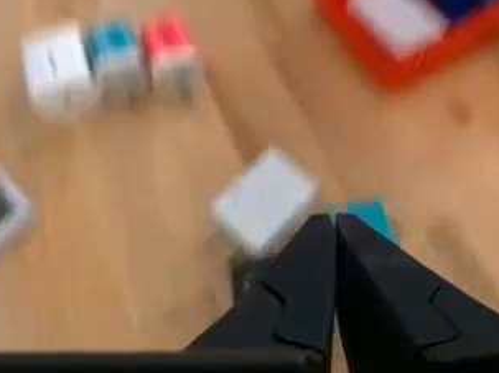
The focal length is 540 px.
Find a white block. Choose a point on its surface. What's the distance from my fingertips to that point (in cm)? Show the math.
Where the fingertips would meet: pixel (344, 242), depth ~ 10.9 cm
White block: pixel (264, 199), depth ~ 27.5 cm
Forward = object depth - fingertip depth = 27.5 - 10.9 = 16.6 cm
Right of the fingertips ~ -2.5 cm
Down from the fingertips ~ 0.6 cm
Distance = sqrt(forward**2 + right**2 + down**2) = sqrt(16.6**2 + (-2.5)**2 + 0.6**2) = 16.8 cm
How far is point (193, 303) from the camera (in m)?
0.28
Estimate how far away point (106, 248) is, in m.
0.29
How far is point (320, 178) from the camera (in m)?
0.30
